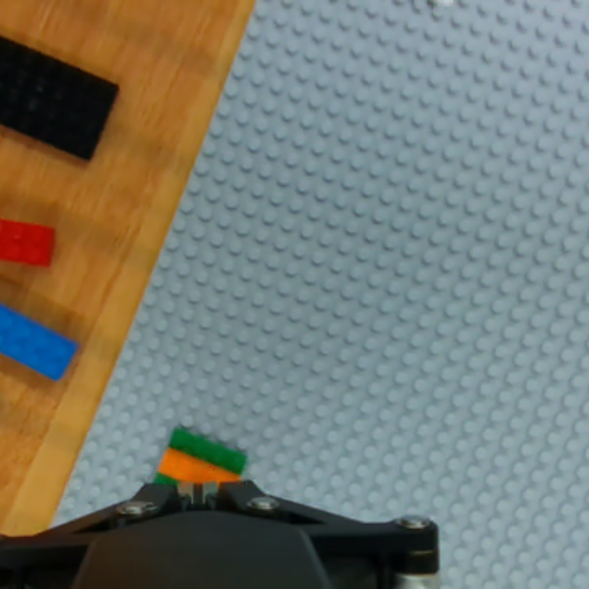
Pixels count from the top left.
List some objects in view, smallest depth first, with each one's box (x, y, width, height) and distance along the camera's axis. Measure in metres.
- orange lego brick: [159, 448, 82, 35]; 0.292 m
- green lego brick: [169, 429, 78, 45]; 0.294 m

